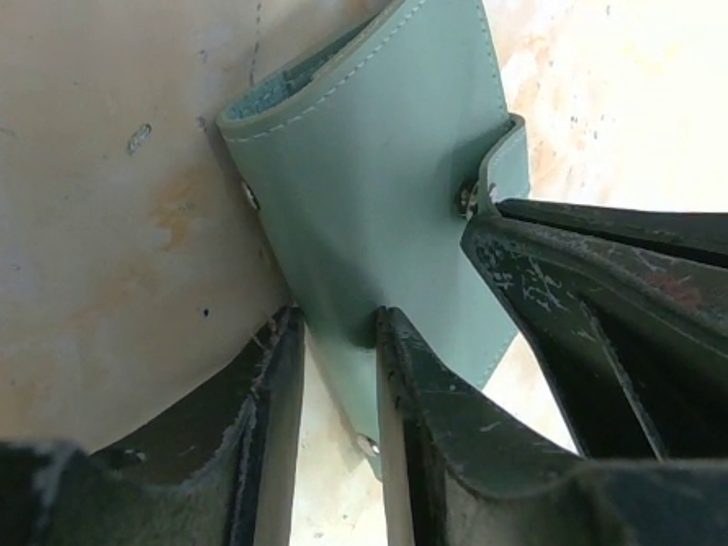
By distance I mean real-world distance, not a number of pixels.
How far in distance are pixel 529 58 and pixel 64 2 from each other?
5.67 inches

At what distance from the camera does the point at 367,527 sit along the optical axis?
197mm

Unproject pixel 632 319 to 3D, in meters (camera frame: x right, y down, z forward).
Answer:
(0.045, 0.008, 0.121)

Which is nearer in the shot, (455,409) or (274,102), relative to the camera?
(455,409)

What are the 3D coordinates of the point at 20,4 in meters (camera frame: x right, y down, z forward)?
(-0.049, -0.039, 0.097)

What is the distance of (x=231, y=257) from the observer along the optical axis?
0.451 feet

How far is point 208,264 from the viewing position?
13.4 centimetres

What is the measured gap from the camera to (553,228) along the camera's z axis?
141 millimetres

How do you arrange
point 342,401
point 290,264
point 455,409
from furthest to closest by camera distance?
point 342,401
point 290,264
point 455,409

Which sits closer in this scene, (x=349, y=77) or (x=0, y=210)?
(x=0, y=210)

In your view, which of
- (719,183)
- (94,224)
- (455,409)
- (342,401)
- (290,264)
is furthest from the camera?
(719,183)

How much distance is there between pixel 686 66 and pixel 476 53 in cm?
20.2

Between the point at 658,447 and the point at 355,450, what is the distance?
8.3 cm

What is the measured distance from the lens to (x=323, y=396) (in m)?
0.169

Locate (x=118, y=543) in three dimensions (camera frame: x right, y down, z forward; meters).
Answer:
(-0.016, 0.017, 0.045)

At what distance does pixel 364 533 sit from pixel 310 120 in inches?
4.74

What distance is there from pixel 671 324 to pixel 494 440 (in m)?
0.044

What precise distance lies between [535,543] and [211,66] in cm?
10.2

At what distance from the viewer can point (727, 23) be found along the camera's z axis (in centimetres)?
34.7

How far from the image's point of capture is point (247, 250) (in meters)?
0.141

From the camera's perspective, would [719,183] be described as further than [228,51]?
Yes

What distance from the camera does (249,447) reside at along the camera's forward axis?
96 millimetres

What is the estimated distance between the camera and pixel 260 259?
144 mm
